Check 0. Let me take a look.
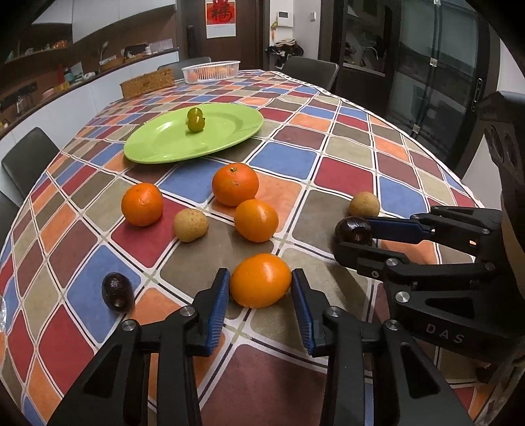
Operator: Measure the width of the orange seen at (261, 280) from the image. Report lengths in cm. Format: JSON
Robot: {"estimate_cm": 4}
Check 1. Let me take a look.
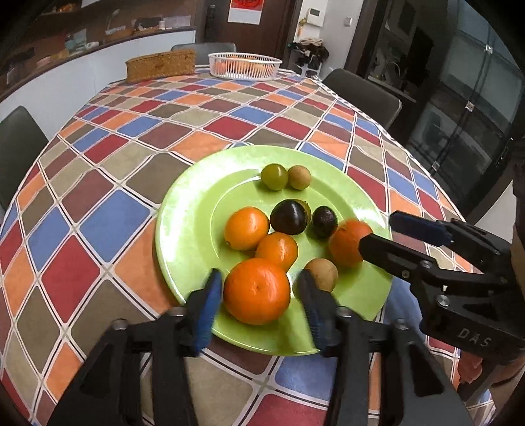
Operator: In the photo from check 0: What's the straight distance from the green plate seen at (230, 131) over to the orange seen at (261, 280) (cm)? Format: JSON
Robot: {"estimate_cm": 24}
